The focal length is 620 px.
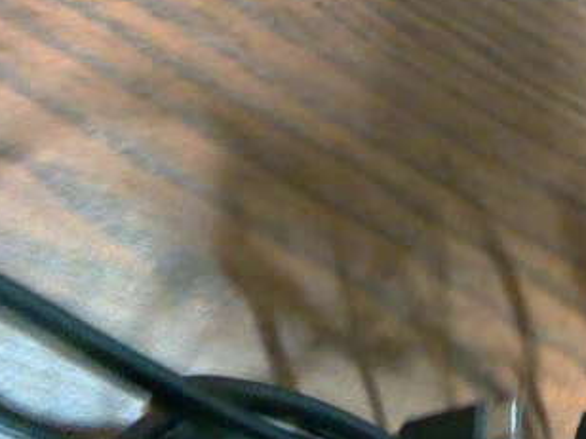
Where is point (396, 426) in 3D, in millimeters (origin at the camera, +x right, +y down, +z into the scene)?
(29, 57, 167)

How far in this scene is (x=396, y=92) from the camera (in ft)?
0.549

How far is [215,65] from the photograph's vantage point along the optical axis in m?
0.162

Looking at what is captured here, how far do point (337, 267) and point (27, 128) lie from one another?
8.1cm

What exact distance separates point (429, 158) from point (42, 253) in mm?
100

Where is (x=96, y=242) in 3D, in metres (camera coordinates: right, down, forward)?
(-0.046, 0.006, 0.159)

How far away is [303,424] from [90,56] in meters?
0.102

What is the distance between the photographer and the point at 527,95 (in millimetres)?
172

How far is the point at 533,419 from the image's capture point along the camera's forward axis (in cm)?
17.1

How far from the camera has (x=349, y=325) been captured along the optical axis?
165 millimetres

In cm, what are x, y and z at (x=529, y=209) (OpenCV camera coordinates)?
(6.9, -0.3, 17.1)

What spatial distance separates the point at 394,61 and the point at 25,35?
90 millimetres

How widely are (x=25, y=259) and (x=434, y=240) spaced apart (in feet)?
0.334

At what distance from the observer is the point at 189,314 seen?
0.529 ft

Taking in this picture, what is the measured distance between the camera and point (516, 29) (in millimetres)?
171

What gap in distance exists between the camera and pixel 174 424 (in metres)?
0.089

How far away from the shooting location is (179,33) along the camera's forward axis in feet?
0.530

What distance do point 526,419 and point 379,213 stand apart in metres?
0.074
